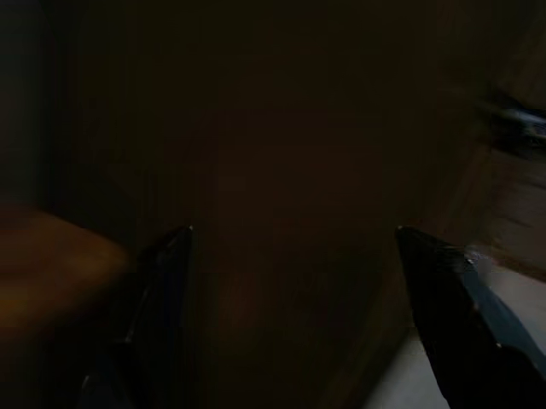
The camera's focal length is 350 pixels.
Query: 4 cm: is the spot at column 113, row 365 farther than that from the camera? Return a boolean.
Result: true
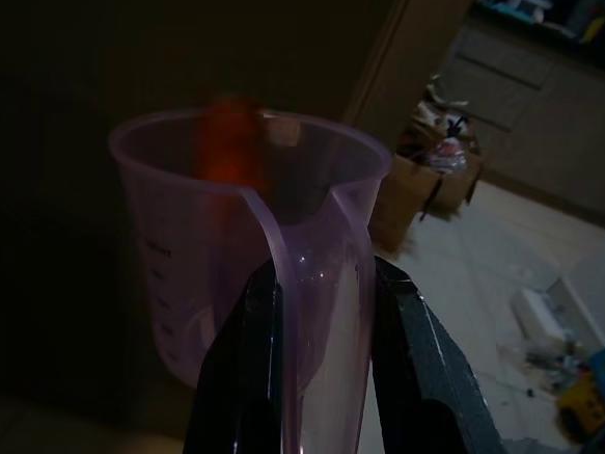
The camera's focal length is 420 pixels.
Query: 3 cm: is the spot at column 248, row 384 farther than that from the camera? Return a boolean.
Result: true
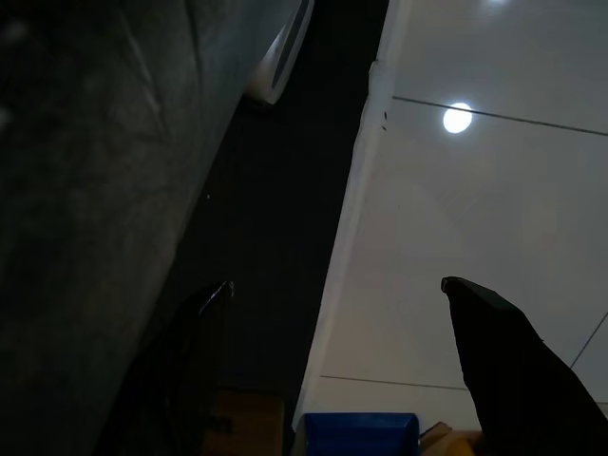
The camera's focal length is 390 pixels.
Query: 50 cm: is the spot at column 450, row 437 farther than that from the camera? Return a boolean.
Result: true
